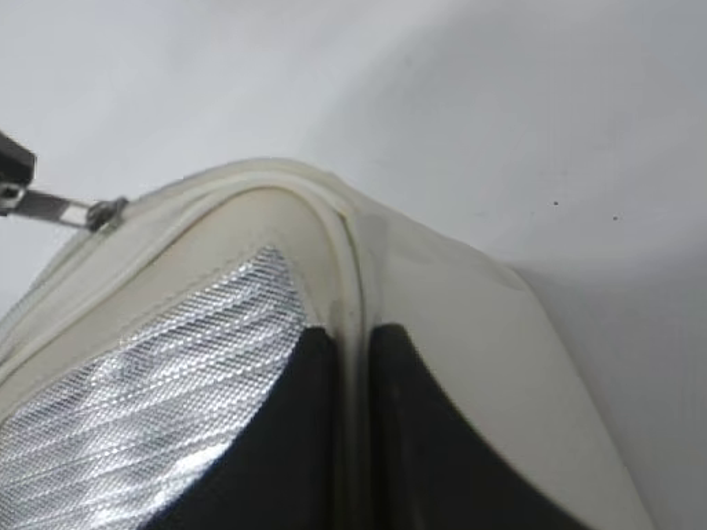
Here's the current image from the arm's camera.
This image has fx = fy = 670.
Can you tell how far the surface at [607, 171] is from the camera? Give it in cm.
22.7

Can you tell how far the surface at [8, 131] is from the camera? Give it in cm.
42.7

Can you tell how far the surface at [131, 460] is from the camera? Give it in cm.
14.2

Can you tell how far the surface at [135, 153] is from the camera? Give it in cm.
35.8

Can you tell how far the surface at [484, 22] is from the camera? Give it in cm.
26.4

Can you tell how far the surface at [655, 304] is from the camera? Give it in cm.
21.0

